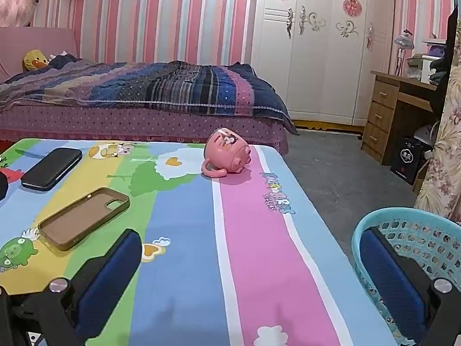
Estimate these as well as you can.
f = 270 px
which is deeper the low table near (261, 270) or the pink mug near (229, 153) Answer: the pink mug
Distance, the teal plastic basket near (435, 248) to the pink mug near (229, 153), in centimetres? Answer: about 43.6 cm
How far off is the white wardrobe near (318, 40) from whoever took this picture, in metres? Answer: about 2.482 m
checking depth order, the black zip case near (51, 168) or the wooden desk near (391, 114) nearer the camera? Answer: the black zip case
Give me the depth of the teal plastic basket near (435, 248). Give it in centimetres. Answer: about 38.3 cm
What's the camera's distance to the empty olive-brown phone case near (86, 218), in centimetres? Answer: about 33.2 cm
